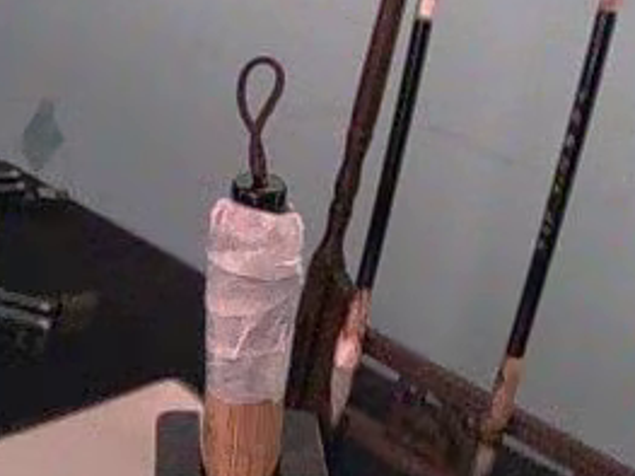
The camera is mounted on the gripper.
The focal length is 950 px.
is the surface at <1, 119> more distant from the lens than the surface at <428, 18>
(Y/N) Y
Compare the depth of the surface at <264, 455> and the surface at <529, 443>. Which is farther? the surface at <529, 443>
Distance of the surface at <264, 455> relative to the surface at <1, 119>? approx. 91.4 cm
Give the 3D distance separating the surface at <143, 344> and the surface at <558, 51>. approx. 33.7 cm
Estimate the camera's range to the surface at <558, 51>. approx. 58.7 cm
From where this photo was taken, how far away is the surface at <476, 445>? approx. 46.4 cm
